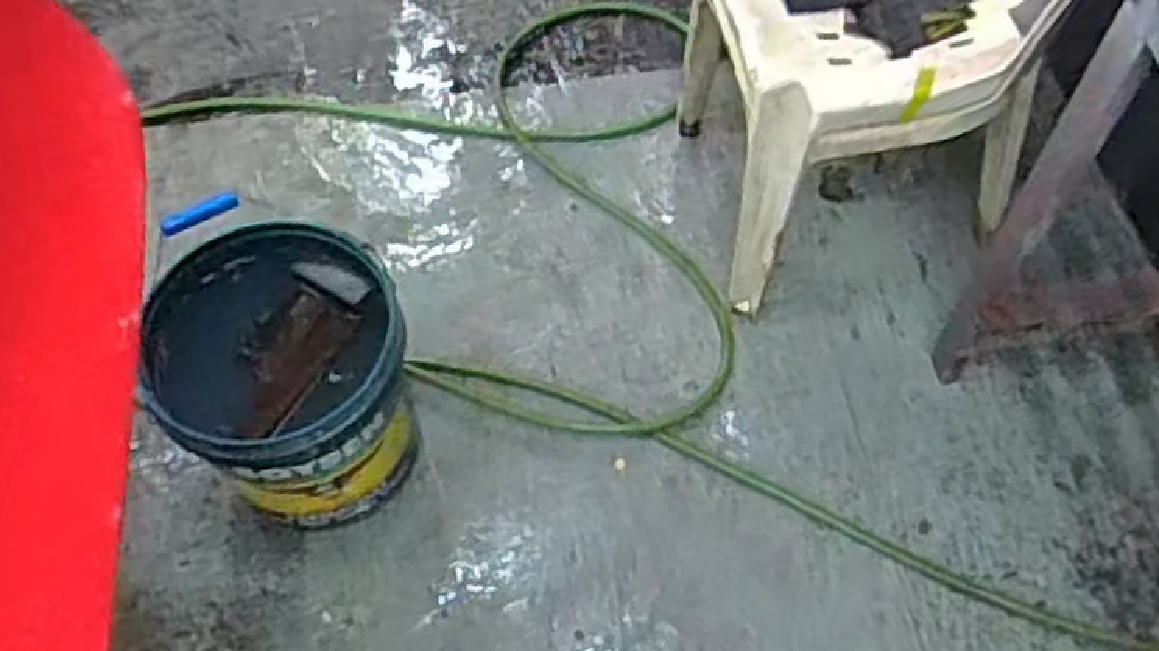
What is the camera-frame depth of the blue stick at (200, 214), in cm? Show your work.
Edge pixels: (160, 230), (238, 196)
Actual span across the view ≈ 10.2 cm
Apparent span = sqrt((238 - 160)^2 + (230 - 196)^2) = 85 px
Focal length ≈ 1080 px
Depth = focal length * actual span / apparent span = 1080 * 10.2 / 85 = 129.6 cm
